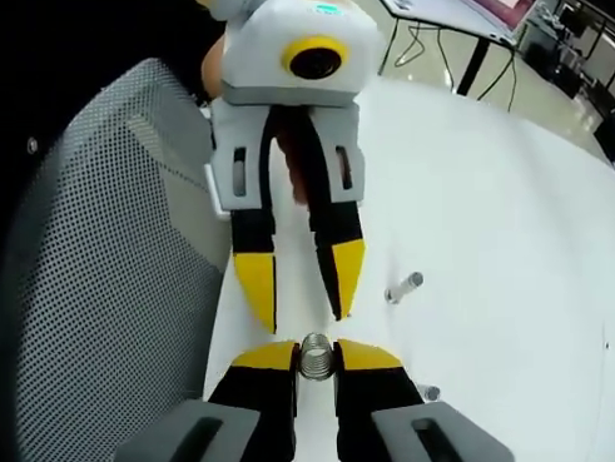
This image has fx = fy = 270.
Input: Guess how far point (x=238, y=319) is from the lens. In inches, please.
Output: Depth: 8.9 in.
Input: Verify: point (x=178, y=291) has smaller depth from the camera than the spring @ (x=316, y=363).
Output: no
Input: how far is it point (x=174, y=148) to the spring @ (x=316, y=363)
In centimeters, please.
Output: I get 21.9 cm.
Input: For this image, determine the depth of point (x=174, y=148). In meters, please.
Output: Roughly 0.220 m.
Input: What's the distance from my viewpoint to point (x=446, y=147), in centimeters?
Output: Depth: 34.0 cm.
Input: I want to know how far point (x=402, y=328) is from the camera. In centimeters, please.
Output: The depth is 22.4 cm.
